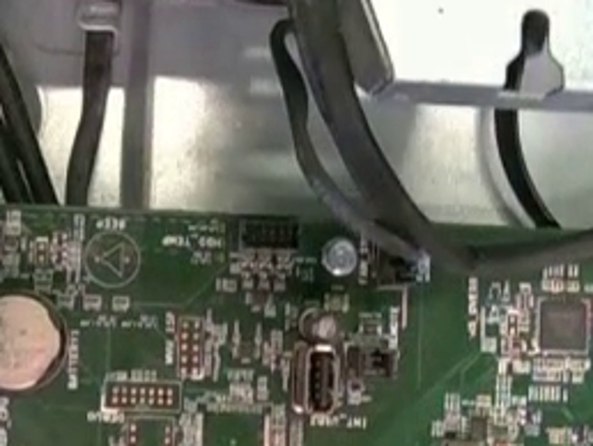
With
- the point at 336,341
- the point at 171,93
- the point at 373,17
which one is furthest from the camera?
the point at 171,93

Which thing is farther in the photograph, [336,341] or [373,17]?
[336,341]

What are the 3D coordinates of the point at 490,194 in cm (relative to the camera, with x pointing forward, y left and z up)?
(22.8, -4.6, 0.6)

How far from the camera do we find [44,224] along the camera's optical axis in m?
0.197

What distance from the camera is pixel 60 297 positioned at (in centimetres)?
19.6

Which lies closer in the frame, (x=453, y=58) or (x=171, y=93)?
(x=453, y=58)

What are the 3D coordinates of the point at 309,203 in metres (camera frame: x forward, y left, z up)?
(0.220, -0.003, 0.004)

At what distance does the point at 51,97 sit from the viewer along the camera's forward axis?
21.6 centimetres

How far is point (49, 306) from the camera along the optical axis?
190 mm

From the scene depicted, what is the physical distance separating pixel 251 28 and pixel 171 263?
6.2cm

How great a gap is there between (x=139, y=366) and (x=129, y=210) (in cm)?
3.5

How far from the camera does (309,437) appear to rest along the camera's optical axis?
20.2cm

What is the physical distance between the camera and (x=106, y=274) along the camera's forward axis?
19.8cm

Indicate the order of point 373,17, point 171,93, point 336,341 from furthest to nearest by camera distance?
point 171,93 > point 336,341 > point 373,17

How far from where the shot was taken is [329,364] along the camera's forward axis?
0.191 metres

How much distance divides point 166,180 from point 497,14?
10.5 centimetres

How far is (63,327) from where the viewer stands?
193 mm

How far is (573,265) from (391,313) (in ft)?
0.142

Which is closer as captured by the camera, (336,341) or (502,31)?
(502,31)

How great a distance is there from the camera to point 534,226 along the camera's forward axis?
22.8 centimetres

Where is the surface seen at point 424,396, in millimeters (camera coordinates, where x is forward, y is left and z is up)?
(207, -28, -39)

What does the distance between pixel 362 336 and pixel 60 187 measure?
0.078 metres

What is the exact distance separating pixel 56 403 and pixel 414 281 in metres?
0.083
